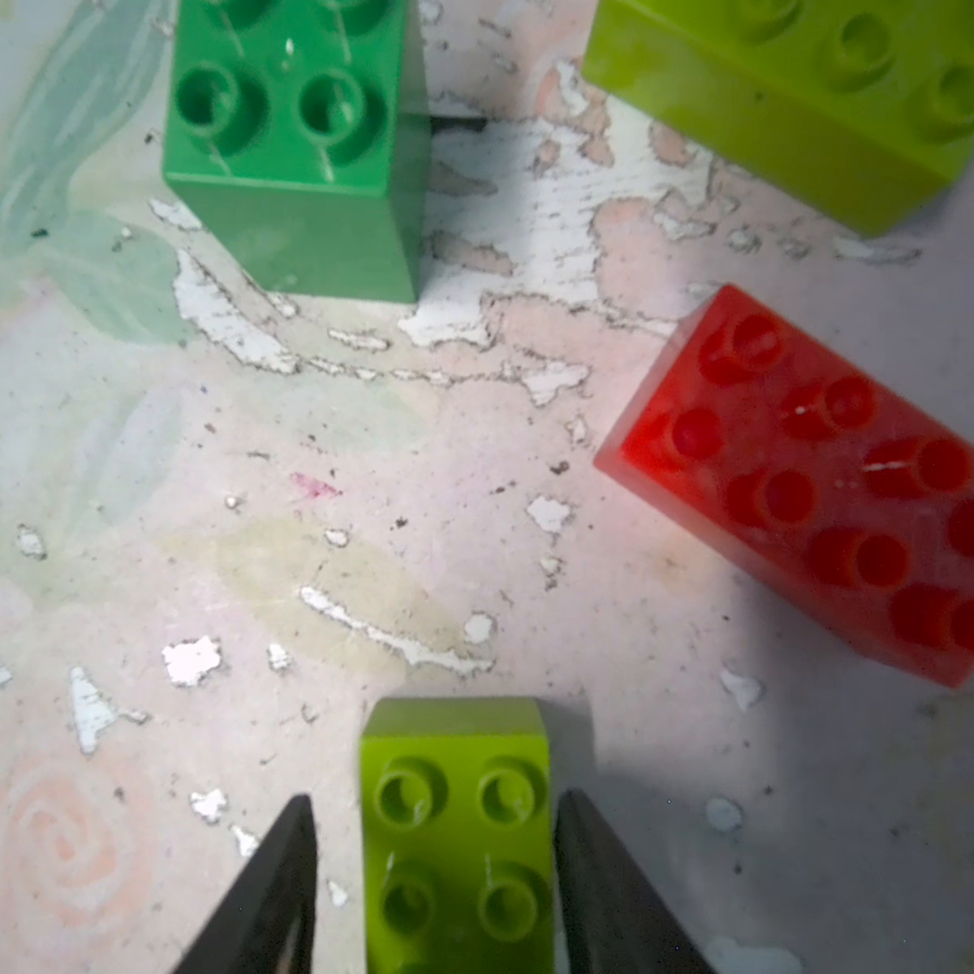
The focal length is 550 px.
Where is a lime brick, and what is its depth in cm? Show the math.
Pixel: (452, 759)
Endpoints: (364, 838), (550, 834)
Size in the image = √((550 − 364)² + (838 − 834)²) = 186 px
True size ≈ 3.0 cm
Depth = focal length × true size / size in the image = 550 × 3.0 / 186 = 8.9 cm
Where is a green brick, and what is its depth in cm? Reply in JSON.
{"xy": [847, 96], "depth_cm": 8.8}
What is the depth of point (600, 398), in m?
0.109
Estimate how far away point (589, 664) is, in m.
0.108
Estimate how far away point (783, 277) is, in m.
0.108
